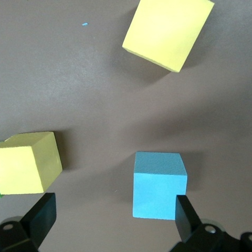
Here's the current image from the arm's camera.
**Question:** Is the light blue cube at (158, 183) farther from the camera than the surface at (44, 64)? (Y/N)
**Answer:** N

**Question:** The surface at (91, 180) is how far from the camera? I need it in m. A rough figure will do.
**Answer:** 0.31

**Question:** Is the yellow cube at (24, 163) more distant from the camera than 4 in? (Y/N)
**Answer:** Y

